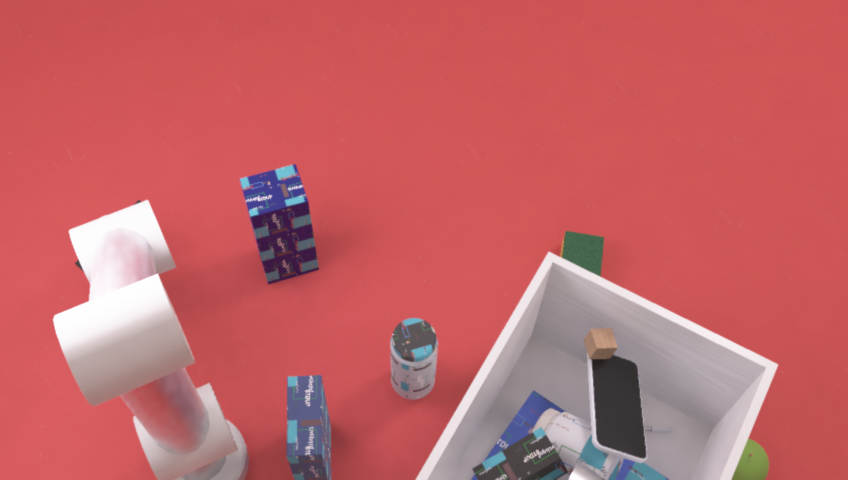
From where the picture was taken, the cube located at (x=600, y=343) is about 1.16 meters away.
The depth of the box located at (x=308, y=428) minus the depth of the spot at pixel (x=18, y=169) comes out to -0.38 meters.
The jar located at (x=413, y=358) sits 1.18 meters from the camera.
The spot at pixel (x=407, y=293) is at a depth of 1.39 meters.
